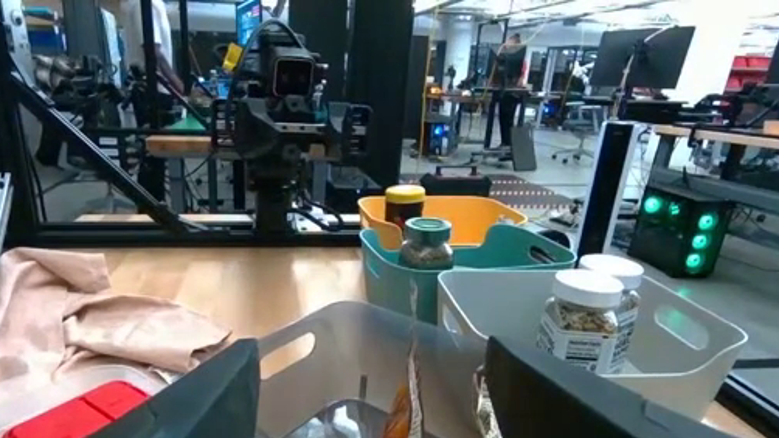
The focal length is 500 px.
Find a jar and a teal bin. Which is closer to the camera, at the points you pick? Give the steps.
Jar: at (578, 325), depth: about 35.1 cm
Teal bin: at (512, 249), depth: about 59.3 cm
Compare the depths: 35.1 < 59.3
Answer: jar
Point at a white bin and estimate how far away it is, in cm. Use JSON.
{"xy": [685, 348], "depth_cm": 39.0}
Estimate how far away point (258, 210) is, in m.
0.740
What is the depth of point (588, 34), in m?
3.660
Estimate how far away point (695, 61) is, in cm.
273.5
